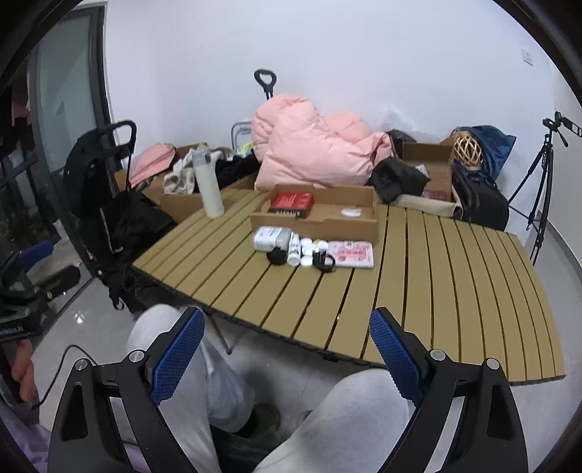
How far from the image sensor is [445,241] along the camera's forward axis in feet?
1.600

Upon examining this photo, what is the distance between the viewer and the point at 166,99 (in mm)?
1254

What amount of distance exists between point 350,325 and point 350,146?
1.900ft

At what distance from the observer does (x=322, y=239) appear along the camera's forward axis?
533mm

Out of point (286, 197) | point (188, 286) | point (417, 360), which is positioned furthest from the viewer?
point (286, 197)

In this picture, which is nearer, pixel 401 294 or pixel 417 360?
pixel 417 360

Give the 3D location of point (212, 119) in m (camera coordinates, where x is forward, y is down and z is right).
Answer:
(1.255, -0.849, -0.495)

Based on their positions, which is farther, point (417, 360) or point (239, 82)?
point (239, 82)

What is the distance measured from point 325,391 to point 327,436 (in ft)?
1.846

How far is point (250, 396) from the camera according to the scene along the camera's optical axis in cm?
45.4

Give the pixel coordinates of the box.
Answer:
(320, 215)

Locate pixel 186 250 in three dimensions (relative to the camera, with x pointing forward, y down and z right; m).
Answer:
(0.568, 0.011, -0.276)

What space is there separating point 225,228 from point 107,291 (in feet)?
4.013

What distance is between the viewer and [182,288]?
45.3cm

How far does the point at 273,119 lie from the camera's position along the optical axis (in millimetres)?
811

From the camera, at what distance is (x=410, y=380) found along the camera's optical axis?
64 millimetres

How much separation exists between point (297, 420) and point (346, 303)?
50.6cm

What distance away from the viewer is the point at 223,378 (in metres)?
0.371
